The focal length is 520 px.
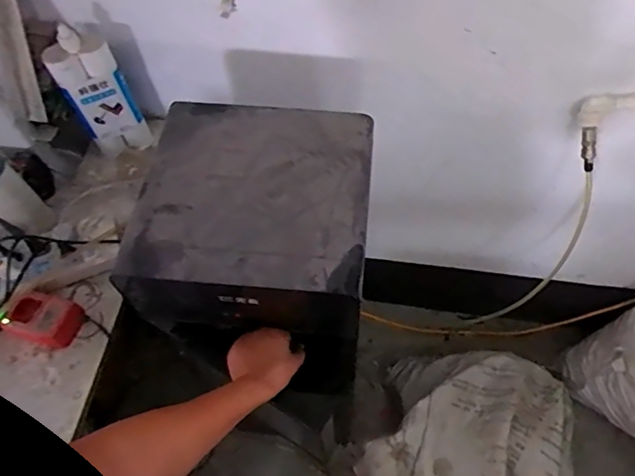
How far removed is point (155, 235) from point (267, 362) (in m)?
0.215

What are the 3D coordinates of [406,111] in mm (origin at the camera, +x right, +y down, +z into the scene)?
(163, -228, 931)

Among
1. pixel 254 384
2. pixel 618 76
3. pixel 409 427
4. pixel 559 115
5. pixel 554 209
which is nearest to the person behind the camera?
pixel 254 384

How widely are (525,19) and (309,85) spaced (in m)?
0.363

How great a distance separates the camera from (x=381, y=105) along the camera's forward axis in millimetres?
930

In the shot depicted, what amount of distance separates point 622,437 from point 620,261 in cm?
51.8

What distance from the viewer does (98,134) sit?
978mm

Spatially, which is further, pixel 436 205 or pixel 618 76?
pixel 436 205

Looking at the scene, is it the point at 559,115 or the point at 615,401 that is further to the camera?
the point at 615,401

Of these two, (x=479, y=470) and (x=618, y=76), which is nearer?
(x=618, y=76)

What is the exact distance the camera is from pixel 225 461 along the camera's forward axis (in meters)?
1.398

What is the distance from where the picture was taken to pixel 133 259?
25.50 inches

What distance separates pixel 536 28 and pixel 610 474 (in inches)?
49.28

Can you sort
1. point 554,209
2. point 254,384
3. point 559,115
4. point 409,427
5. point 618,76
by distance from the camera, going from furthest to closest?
point 409,427
point 554,209
point 559,115
point 618,76
point 254,384

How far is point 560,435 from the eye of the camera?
1259 millimetres

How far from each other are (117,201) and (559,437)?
45.50 inches

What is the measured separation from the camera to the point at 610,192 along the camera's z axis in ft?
3.585

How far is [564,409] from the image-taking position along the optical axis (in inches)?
51.43

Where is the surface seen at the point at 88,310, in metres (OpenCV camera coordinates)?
(-0.371, 0.118, 0.860)

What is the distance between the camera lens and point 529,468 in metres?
1.230

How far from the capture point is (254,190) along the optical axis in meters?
0.695

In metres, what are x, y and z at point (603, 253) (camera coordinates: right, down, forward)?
(0.704, 0.038, 1.240)

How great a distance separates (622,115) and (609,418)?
85.0 cm
